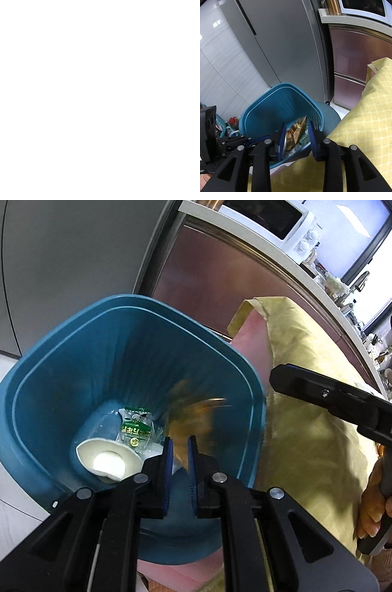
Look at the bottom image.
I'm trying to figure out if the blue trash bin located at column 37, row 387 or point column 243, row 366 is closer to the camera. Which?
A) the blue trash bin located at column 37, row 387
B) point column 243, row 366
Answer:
A
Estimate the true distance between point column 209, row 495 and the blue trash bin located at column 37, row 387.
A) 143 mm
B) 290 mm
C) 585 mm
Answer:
A
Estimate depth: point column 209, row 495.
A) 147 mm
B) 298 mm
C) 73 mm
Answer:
C
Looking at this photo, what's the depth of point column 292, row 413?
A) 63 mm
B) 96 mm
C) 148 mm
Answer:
C
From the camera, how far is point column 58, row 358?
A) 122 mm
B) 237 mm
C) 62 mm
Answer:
A
